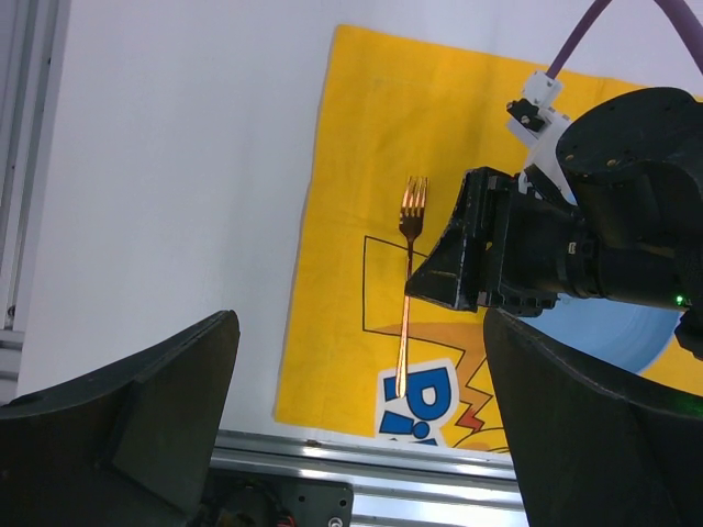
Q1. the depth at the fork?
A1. 0.418 meters.

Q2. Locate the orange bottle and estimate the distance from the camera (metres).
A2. I can't find the orange bottle in this picture.

